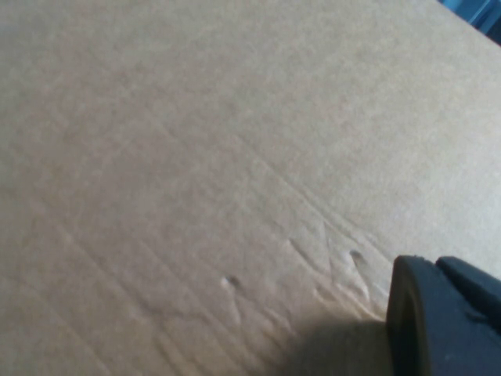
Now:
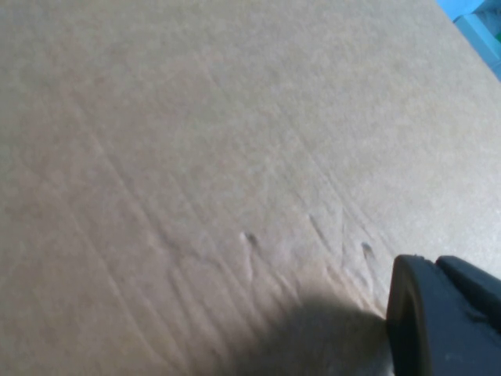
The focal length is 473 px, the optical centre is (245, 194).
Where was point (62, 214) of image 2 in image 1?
[43, 312]
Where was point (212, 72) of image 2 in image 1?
[167, 125]
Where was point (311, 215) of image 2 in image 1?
[291, 239]
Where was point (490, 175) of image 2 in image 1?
[482, 137]
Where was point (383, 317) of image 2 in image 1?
[384, 321]
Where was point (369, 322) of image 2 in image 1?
[370, 330]
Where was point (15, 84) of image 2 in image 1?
out of view
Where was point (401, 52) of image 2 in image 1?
[363, 38]
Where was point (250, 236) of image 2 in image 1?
[231, 279]
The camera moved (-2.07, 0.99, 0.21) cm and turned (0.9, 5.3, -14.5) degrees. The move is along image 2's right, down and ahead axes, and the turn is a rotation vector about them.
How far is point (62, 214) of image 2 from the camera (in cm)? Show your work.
Same point in image 1: (43, 312)
Lens distortion: small
Corrected for the turn = (43, 312) rotated by (-0.9, -5.3, 14.5) degrees = (-37, 263)
Parallax in x = -37 - 62 = -99 px
Pixels from centre = -37 - 245 = -282 px
Depth = (focal length · move right - pixels from centre · move ahead) / parallax = (473 · (-2.07) - (-282) · 0.21) / (-99) = (-979.11 - (-59.22)) / (-99) = -919.89 / (-99) = 9.3 cm
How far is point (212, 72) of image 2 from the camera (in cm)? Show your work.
Same point in image 1: (167, 125)
Lens distortion: small
Corrected for the turn = (167, 125) rotated by (-0.9, -5.3, 14.5) degrees = (141, 108)
Parallax in x = 141 - 212 = -71 px
Pixels from centre = 141 - 245 = -104 px
Depth = (focal length · move right - pixels from centre · move ahead) / parallax = (473 · (-2.07) - (-104) · 0.21) / (-71) = (-979.11 - (-21.84)) / (-71) = -957.27 / (-71) = 13.5 cm
